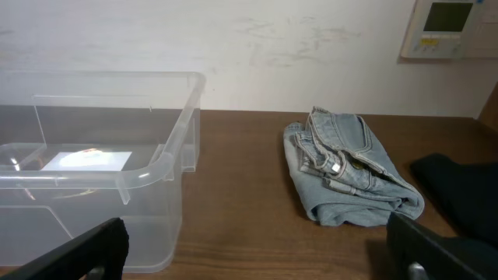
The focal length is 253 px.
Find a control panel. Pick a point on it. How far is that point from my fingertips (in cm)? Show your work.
Where the fingertips would meet: pixel (246, 231), depth ≈ 9.5 cm
Control panel: pixel (450, 28), depth ≈ 53.6 cm
Forward = object depth − fingertip depth = 53.6 − 9.5 = 44.1 cm
Right of the fingertips ≈ 43.8 cm
Down from the fingertips ≈ -27.1 cm
Distance = √(forward² + right² + down²) = √(44.1² + 43.8² + (-27.1)²) = 67.8 cm
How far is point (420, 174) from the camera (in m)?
0.389
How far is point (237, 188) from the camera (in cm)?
37.4
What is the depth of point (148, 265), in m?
0.249
